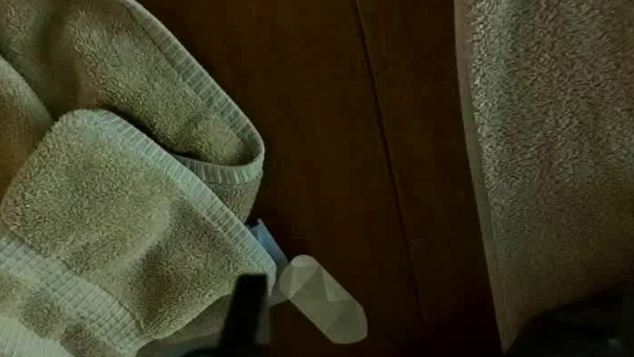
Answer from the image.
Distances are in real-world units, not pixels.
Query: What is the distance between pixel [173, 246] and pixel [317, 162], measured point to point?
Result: 11.0 cm
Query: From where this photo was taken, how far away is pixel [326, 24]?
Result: 38.9 cm
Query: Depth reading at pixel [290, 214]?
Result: 45.0 cm
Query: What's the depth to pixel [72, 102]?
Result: 43.9 cm
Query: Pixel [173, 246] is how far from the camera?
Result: 43.3 cm
